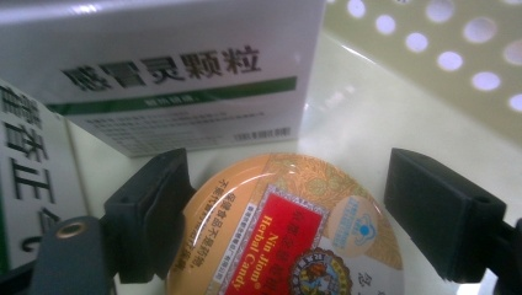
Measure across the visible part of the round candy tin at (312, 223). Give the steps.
Actual size ~ 5.7 cm
Edge pixels: (186, 223), (390, 224)
Size in the image = sqrt((390 - 186)**2 + (224 - 223)**2) = 204 px
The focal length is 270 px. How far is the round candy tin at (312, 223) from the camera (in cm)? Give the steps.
Distance from the camera = focal length * actual size / size in the image = 270 * 5.7 / 204 = 7.5 cm
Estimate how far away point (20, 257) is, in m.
0.07
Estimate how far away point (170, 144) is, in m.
0.11
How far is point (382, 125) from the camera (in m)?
0.12
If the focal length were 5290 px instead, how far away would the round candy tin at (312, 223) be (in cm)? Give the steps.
Distance from the camera = focal length * actual size / size in the image = 5290 * 5.7 / 204 = 147.8 cm
